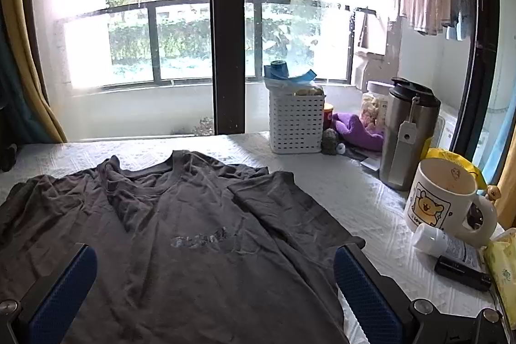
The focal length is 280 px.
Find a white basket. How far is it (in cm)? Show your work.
Position in the image: (296, 117)
Edge pixels: (269, 121), (322, 125)
Apparent span = sqrt((322 - 269)^2 + (125 - 121)^2) = 53 px
Physical span: about 9.9 cm
Distance = focal length * physical span / apparent span = 280 * 9.9 / 53 = 52.3 cm
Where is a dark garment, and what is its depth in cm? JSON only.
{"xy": [209, 321], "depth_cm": 23.7}
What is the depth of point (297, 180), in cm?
44.3
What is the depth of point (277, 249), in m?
0.299
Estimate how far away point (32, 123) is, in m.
0.561
